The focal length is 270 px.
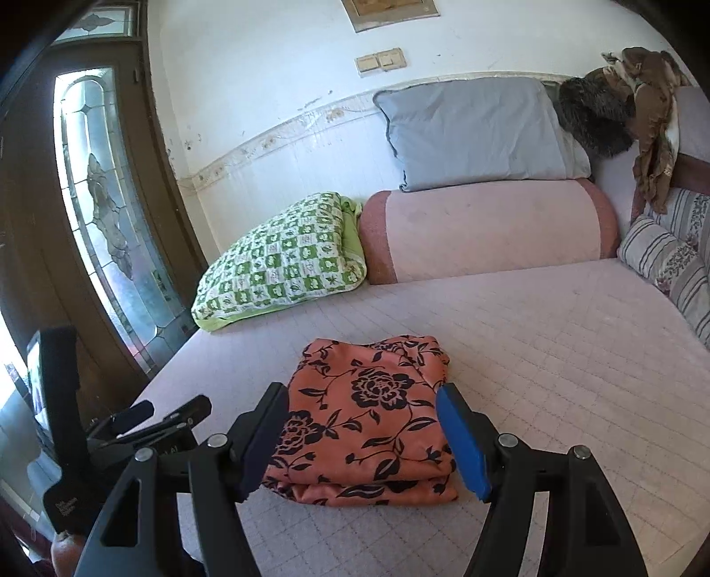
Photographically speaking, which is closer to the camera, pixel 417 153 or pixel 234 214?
pixel 417 153

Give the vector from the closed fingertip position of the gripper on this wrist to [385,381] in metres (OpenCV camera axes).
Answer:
(0.029, 0.046, 0.187)

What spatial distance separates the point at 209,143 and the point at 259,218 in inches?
18.34

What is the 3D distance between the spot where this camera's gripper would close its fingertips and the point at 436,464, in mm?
144

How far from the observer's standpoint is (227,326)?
0.743 metres

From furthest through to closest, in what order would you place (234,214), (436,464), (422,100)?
(234,214)
(422,100)
(436,464)

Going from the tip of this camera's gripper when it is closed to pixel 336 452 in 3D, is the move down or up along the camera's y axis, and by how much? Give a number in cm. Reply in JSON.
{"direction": "down", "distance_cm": 10.0}

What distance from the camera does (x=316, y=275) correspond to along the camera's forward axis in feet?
2.120

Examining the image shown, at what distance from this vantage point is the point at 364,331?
54.1 cm

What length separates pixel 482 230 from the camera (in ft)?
2.053

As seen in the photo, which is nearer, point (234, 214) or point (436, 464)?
point (436, 464)

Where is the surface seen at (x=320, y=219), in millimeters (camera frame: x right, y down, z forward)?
(-109, -250, 705)

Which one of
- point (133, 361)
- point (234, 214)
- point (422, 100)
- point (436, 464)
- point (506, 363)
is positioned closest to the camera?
point (436, 464)

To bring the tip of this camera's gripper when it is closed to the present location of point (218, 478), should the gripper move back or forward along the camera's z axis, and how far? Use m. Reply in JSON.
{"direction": "back", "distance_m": 0.072}

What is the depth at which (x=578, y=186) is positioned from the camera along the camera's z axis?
0.543 metres

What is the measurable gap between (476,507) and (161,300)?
4.022 ft

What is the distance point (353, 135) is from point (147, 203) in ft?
2.967

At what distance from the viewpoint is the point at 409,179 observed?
74.4cm

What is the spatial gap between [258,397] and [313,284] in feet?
1.019

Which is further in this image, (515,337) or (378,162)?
(378,162)

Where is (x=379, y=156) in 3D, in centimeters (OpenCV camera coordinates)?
(6.7, -54.3, 84.4)

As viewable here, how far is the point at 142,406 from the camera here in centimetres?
19.2

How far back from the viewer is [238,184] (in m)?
1.022

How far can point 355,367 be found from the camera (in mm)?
377

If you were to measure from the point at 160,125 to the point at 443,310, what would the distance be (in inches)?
57.43

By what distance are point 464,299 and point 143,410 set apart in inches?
22.45

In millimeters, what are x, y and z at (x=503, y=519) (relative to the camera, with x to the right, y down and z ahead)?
(34, 50, 45)
